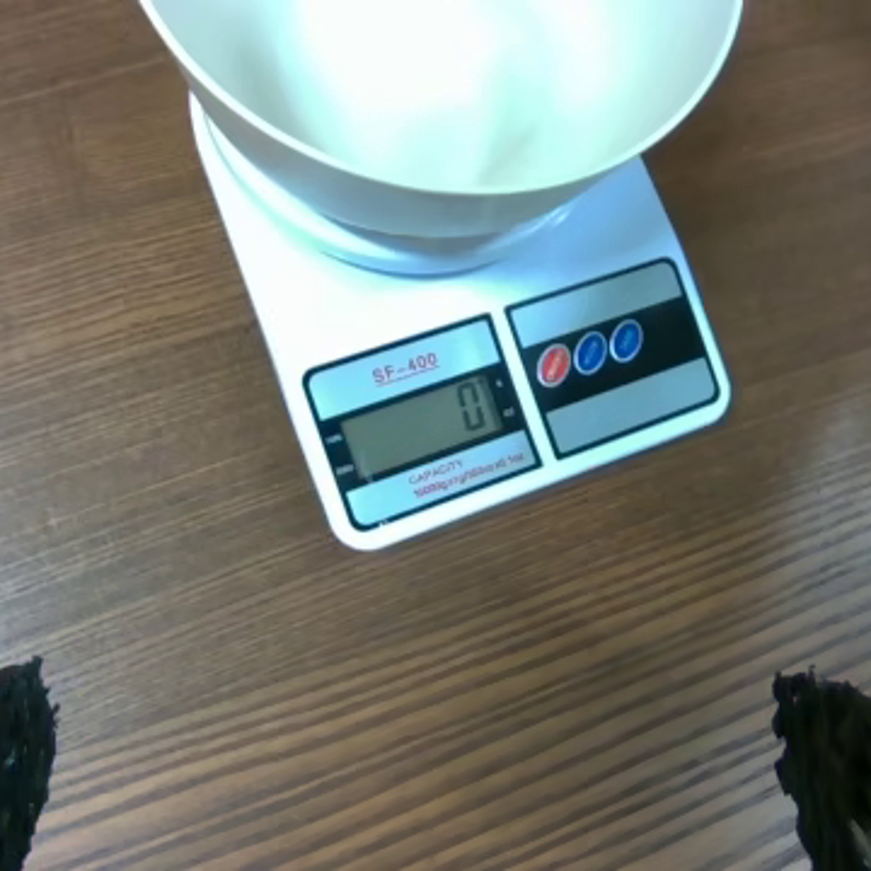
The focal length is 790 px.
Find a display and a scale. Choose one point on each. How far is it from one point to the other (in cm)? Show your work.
Display: at (424, 424), depth: about 26.0 cm
Scale: at (499, 361), depth: about 26.7 cm
Gap across the image: about 3.3 cm
Depth gap = 26.7 - 26.0 = 0.7 cm
Total distance = sqrt(gap across the image^2 + depth gap^2) = sqrt(3.3^2 + 0.7^2) = 3.4 cm
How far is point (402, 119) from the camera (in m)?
0.260
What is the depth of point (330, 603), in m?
0.263
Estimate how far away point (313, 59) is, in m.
0.259
